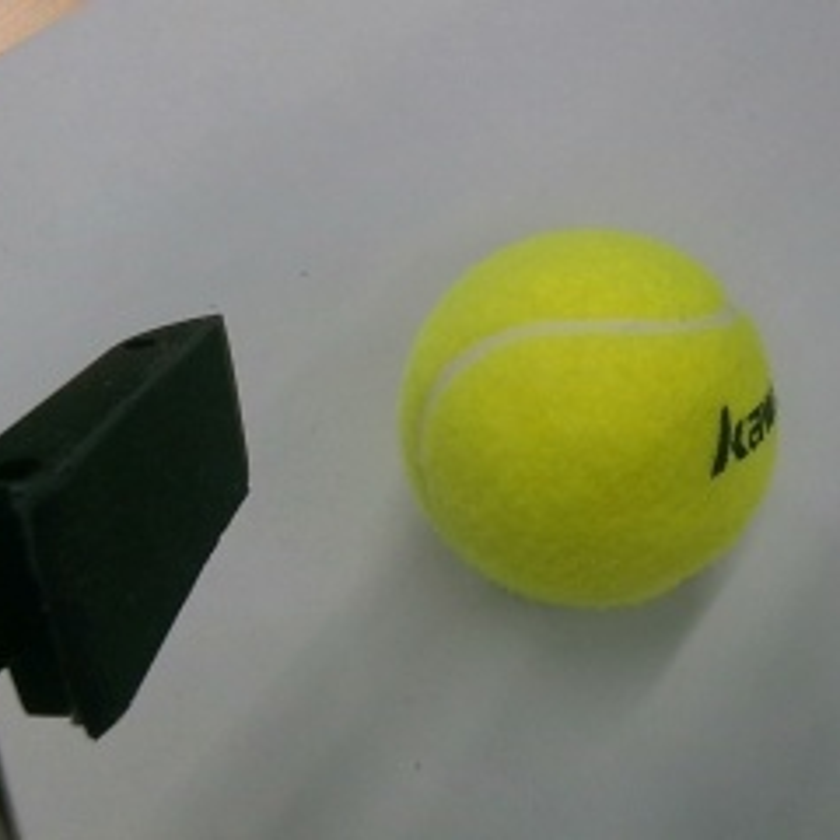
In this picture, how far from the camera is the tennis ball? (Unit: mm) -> Somewhere near 107 mm.
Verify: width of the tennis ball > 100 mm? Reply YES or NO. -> NO.
